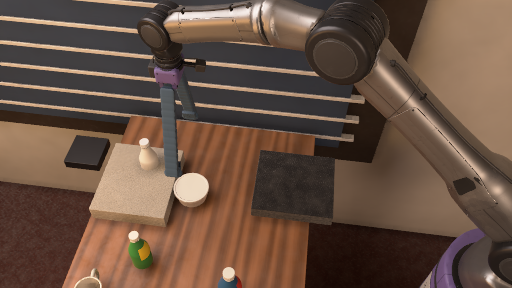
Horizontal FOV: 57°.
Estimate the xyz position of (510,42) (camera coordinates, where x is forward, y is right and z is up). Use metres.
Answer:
(1.437, 0.774, 0.309)

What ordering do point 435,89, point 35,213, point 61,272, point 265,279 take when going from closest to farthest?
point 265,279 < point 435,89 < point 61,272 < point 35,213

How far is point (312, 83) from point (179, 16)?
72.9 centimetres

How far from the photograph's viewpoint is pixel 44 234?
231.0 cm

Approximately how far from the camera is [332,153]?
6.275ft

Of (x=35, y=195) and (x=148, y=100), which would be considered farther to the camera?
(x=35, y=195)

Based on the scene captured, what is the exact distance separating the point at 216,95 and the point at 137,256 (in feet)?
2.125

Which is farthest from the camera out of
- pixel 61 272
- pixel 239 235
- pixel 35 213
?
pixel 35 213

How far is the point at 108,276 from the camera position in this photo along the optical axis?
1.393 m

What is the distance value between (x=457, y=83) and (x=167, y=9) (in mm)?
1041

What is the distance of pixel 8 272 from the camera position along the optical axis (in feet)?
7.167

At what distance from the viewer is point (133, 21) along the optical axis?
150.1 centimetres

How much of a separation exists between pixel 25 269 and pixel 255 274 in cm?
134.4

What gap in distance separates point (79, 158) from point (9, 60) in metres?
0.464

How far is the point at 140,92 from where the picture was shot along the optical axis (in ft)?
5.749

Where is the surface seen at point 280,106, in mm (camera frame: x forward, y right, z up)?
(1712, 89, 136)

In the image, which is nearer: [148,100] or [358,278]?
[148,100]

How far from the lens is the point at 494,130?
173.5 cm

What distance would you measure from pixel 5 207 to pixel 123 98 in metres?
1.102

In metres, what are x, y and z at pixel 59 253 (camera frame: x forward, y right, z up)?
(2.248, -0.935, -0.521)

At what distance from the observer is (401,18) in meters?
1.388

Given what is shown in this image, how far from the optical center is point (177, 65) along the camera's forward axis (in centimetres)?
110.9

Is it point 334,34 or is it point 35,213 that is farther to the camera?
point 35,213
